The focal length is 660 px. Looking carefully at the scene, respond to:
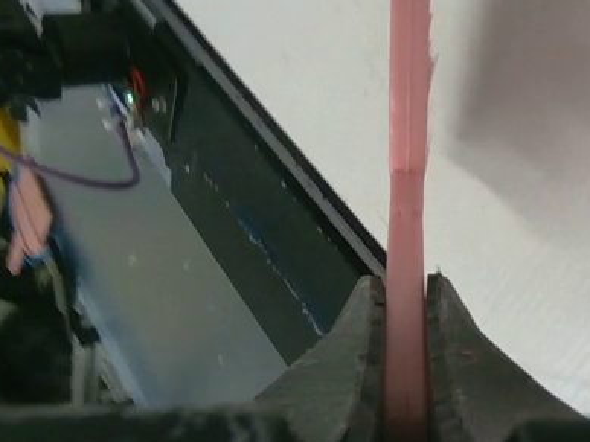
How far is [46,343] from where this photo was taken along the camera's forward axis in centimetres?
260.6

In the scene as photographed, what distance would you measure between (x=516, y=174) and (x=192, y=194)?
0.343m

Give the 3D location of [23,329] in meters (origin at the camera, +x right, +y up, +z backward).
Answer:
(-0.971, -0.398, -2.623)

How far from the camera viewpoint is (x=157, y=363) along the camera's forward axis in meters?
0.760

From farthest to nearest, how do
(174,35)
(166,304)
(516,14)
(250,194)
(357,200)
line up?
(166,304), (174,35), (250,194), (357,200), (516,14)

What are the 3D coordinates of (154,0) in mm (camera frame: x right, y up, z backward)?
(-109, 176, -550)

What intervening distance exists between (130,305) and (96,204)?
122 mm

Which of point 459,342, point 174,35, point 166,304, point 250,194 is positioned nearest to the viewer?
point 459,342

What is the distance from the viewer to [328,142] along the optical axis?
1.293 feet

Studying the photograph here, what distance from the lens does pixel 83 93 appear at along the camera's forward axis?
0.753m

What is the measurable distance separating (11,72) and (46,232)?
0.466 meters

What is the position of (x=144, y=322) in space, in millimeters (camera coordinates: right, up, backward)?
(-160, -111, -765)

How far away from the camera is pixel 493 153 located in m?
0.290

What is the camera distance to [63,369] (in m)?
2.648

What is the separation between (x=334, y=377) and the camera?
0.087 meters

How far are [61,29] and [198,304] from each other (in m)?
0.257

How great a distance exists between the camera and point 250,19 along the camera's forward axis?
1.429 feet

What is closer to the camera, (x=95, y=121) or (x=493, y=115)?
(x=493, y=115)

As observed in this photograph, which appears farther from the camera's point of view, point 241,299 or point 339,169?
point 241,299

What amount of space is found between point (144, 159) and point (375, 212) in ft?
1.101

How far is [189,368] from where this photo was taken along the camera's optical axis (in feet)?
2.230

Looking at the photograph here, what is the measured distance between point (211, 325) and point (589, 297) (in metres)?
0.403

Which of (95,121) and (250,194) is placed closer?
(250,194)
